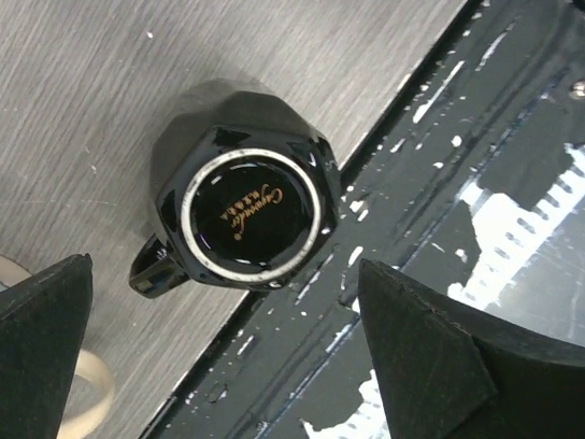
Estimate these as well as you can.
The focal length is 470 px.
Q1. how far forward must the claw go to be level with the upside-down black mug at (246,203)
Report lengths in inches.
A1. 0.8 in

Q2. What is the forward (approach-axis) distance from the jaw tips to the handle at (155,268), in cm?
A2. 3.7 cm

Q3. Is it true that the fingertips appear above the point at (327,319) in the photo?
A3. yes

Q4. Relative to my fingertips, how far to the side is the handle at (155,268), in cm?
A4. left by 3.3 cm

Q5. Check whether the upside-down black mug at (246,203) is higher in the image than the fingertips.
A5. yes

